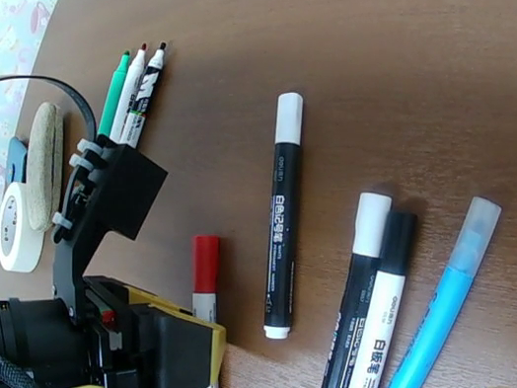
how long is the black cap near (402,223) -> approx. 0.030m
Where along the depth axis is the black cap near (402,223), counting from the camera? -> approx. 0.202m
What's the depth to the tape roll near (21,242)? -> approx. 0.411m
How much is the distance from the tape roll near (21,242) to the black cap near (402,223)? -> approx. 0.444m
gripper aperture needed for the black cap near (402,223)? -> approx. 0.015m
